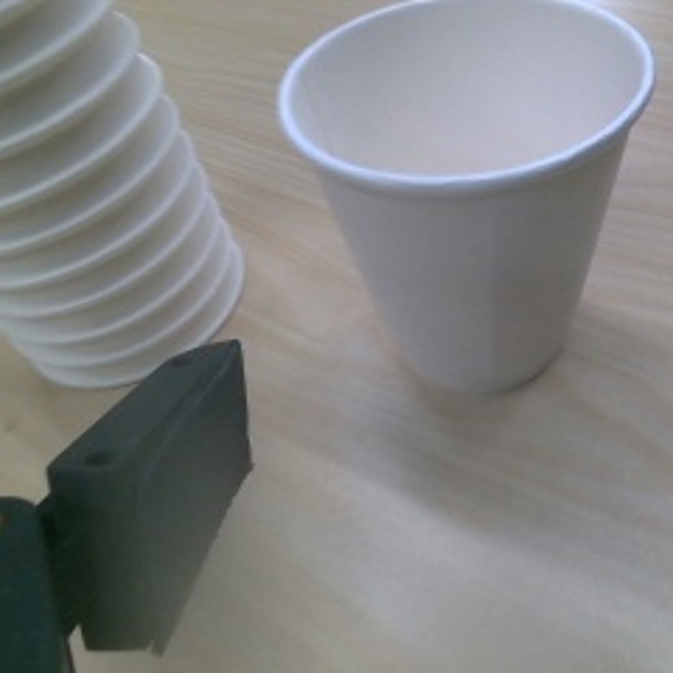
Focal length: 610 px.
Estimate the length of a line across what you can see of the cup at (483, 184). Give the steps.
Real size ≈ 8.4 cm
Edge pixels: (279, 114), (600, 224)
Apparent size = sqrt((600 - 279)^2 + (224 - 114)^2) = 339 px
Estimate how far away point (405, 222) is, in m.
0.138
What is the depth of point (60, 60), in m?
0.148
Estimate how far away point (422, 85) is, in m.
0.185
